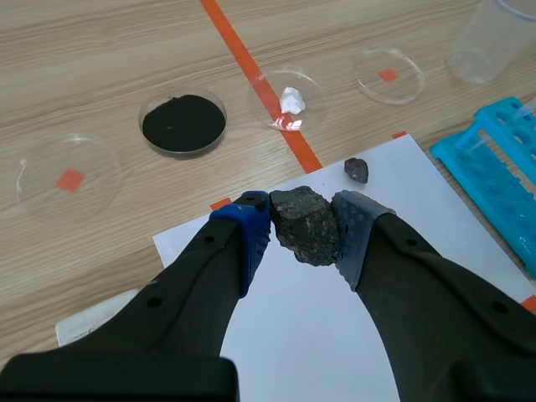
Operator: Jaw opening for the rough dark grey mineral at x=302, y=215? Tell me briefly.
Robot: 0.9 inches, roughly.
